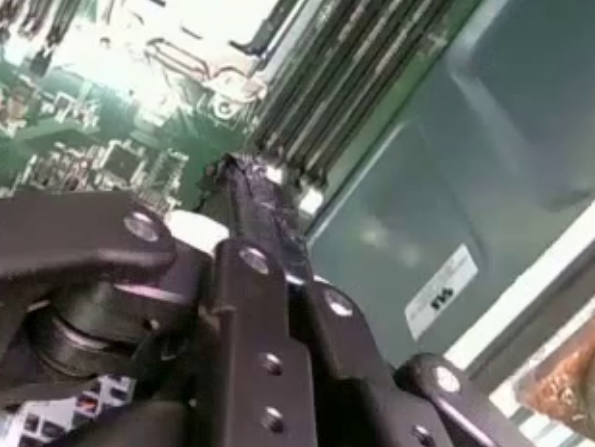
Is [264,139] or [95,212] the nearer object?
[95,212]

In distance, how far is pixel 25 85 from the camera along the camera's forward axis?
12.27 inches

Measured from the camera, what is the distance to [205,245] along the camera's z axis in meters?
0.137

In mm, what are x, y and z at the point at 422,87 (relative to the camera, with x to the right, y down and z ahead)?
(50, -55, 325)

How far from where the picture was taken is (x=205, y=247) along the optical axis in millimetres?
136

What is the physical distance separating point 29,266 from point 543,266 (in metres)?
0.138

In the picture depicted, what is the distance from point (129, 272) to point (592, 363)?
369 mm

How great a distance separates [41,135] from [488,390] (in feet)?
0.702

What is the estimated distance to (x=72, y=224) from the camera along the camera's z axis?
0.104 meters

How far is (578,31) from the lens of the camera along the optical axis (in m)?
0.250

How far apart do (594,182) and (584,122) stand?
0.082 feet

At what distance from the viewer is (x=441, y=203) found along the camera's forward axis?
0.270 metres

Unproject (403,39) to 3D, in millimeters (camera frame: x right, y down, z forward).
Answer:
(41, -73, 316)

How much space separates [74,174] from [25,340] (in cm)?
23.7

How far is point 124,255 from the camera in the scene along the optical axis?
4.15 inches

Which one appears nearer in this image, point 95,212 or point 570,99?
point 95,212

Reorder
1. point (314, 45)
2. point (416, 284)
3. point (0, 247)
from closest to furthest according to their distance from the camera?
point (0, 247) < point (416, 284) < point (314, 45)

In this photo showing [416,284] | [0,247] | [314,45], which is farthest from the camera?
[314,45]

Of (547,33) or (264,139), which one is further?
(264,139)

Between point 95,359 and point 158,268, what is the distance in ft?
0.054

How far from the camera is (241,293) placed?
109mm

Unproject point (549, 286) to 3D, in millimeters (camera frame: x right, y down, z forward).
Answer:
(61, 16, 196)

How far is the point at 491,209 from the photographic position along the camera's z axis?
9.51 inches
